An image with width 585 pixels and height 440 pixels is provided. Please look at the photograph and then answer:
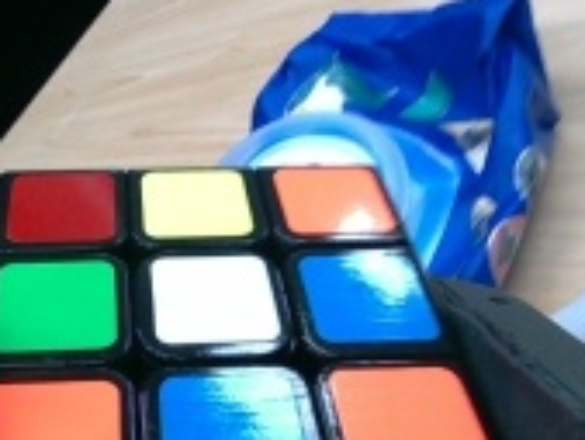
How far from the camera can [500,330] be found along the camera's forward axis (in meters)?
0.090

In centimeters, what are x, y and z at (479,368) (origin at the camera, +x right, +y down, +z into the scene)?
(2.1, 1.7, 9.1)

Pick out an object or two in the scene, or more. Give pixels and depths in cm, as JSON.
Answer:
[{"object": "cube", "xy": [209, 334], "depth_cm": 9.0}]

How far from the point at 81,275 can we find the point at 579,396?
58 mm

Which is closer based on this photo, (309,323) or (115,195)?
(309,323)

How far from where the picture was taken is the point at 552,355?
0.276 feet

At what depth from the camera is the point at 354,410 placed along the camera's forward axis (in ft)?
0.281

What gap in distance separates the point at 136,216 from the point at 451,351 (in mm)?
48

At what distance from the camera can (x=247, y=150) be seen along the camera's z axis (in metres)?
0.278

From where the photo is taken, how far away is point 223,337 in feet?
0.296

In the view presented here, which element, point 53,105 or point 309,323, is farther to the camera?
point 53,105

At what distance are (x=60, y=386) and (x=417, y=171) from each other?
185 millimetres

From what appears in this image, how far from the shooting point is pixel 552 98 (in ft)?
0.843

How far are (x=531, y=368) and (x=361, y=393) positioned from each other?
18 millimetres

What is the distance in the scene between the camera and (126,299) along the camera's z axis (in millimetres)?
93

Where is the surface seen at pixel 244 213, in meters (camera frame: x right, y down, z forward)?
(-0.007, -0.001, 0.113)

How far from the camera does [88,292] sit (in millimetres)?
93

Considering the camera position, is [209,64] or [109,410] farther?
[209,64]
